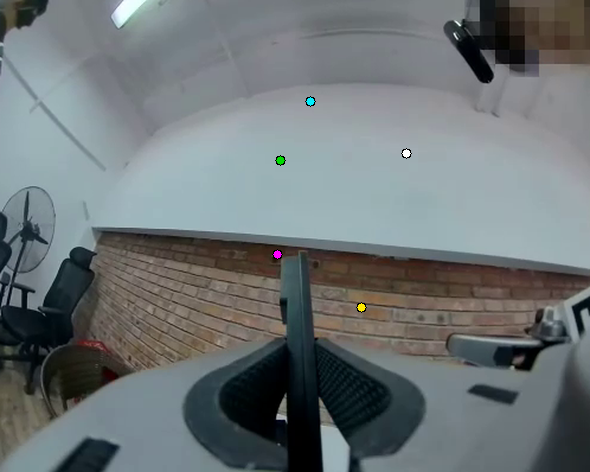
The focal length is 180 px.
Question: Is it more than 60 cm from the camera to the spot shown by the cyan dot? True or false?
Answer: true

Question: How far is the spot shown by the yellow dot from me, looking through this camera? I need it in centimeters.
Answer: 63.2 cm

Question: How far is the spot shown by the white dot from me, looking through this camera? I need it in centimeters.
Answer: 77.5 cm

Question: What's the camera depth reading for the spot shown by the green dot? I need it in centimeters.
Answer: 93.8 cm

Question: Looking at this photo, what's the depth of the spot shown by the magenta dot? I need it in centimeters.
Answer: 82.8 cm

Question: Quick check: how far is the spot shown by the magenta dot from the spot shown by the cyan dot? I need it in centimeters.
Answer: 125.2 cm

